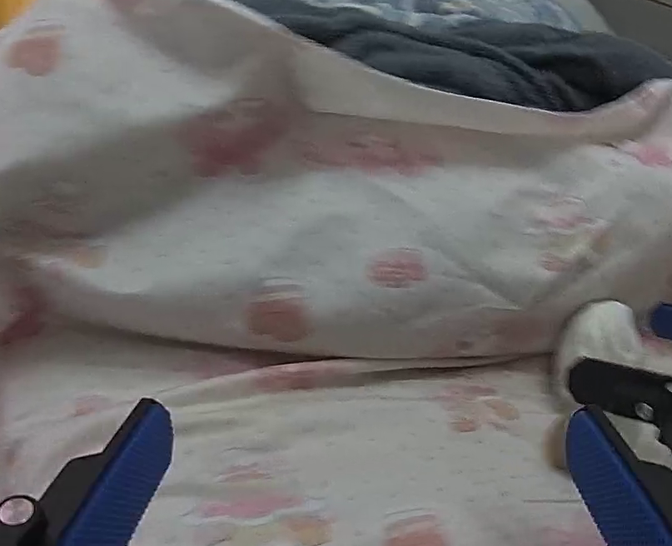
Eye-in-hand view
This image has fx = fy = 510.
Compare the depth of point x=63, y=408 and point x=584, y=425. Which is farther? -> point x=63, y=408
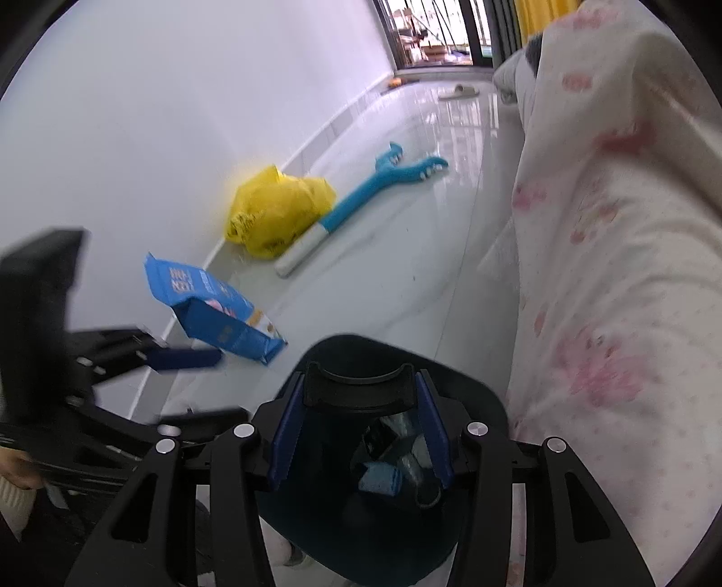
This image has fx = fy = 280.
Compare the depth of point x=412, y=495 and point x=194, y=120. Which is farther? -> point x=194, y=120
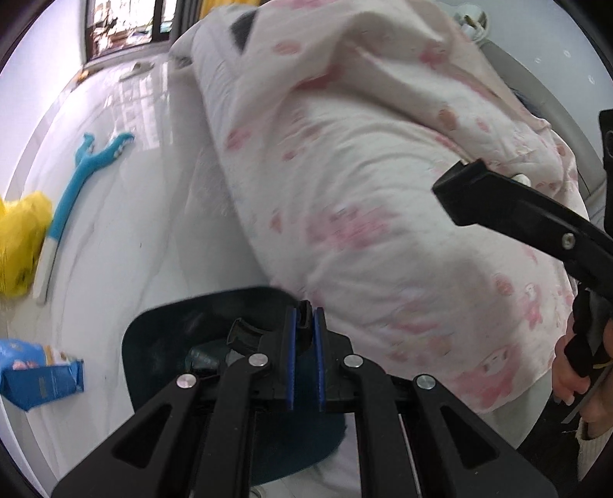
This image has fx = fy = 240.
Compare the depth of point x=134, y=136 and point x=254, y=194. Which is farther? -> point x=134, y=136
